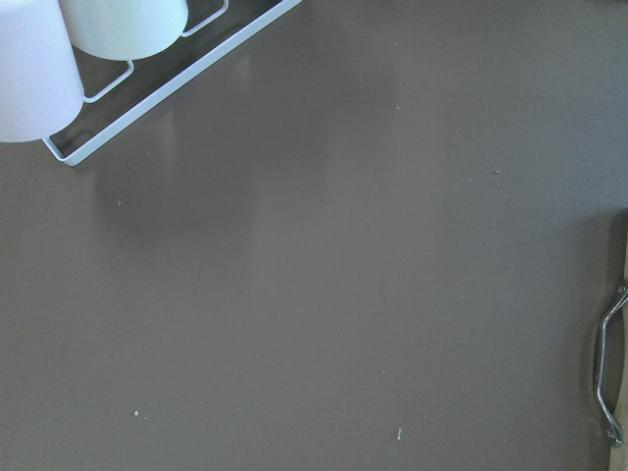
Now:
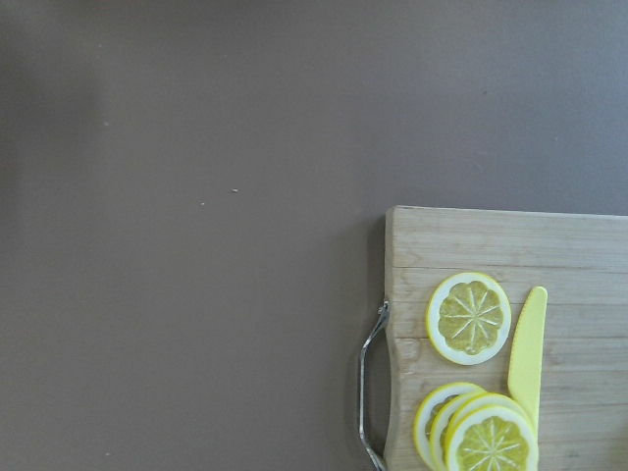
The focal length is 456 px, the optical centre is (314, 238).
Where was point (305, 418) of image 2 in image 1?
[545, 374]
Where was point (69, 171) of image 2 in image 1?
[367, 143]
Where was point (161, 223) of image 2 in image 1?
[435, 192]
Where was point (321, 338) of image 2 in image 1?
[563, 306]
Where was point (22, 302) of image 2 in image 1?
[325, 243]
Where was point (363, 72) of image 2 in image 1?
[615, 78]
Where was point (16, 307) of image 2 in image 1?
[321, 247]
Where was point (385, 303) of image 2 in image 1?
[625, 285]
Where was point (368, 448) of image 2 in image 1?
[605, 409]
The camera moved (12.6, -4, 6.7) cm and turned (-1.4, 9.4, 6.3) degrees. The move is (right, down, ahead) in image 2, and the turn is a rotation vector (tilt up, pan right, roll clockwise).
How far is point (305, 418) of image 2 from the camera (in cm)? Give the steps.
In image 1: (545, 374)
Lens distortion: small
Corrected for the turn = (545, 374) rotated by (1.4, -9.4, -6.3) degrees = (468, 333)
Parallax in x = 468 - 305 = 163 px
Pixels from centre = 468 - 314 = 154 px
Depth = (focal length * move right - pixels from centre * move ahead) / parallax = (456 * 12.6 - 154 * 6.7) / 163 = (5745.6 - 1031.8) / 163 = 4713.8 / 163 = 28.9 cm
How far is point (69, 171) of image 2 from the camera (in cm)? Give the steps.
In image 1: (367, 143)
Lens distortion: small
Corrected for the turn = (367, 143) rotated by (1.4, -9.4, -6.3) degrees = (281, 131)
Parallax in x = 281 - 69 = 212 px
Pixels from centre = 281 - 314 = -33 px
Depth = (focal length * move right - pixels from centre * move ahead) / parallax = (456 * 12.6 - (-33) * 6.7) / 212 = (5745.6 - (-221.1)) / 212 = 5966.7 / 212 = 28.1 cm
